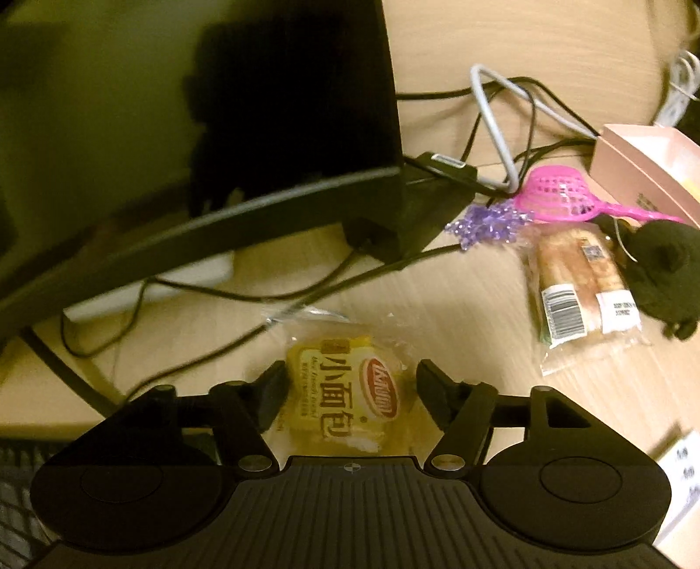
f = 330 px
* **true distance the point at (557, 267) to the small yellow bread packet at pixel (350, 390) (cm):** 13.4
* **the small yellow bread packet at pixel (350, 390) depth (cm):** 11.9
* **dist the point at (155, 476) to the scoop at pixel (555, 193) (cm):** 26.5
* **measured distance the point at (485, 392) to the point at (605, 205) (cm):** 18.8
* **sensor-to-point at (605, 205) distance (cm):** 17.6
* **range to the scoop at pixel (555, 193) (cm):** 19.9
